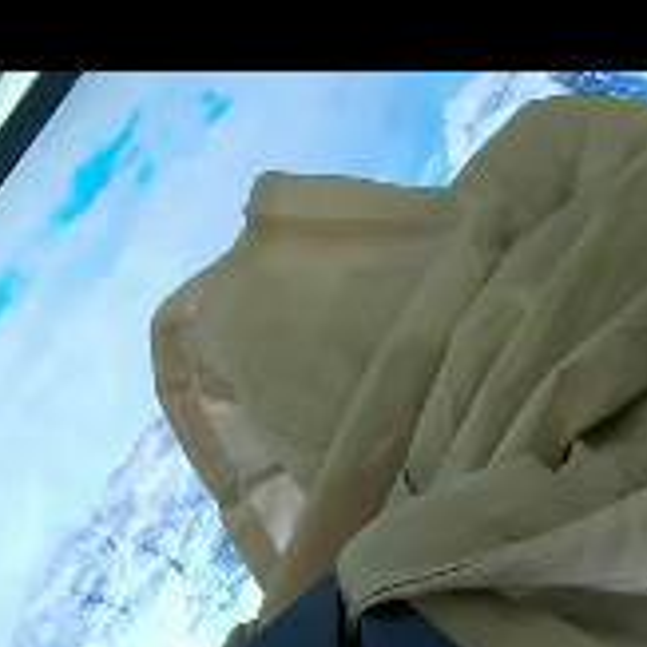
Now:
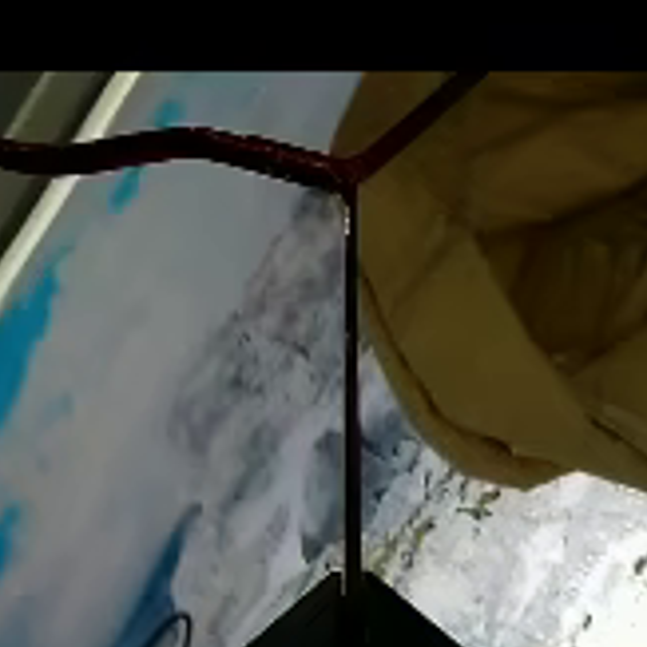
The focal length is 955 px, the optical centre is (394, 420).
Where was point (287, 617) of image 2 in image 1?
on the gripper
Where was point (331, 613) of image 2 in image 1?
on the gripper
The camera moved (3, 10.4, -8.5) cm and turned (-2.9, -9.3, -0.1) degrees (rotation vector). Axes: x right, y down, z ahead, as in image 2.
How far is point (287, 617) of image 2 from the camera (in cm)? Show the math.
Same point in image 1: it moves with the camera, so can't triangulate
Depth ≈ 14.0 cm
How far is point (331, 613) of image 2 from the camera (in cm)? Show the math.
Same point in image 1: it moves with the camera, so can't triangulate
Depth ≈ 14.0 cm
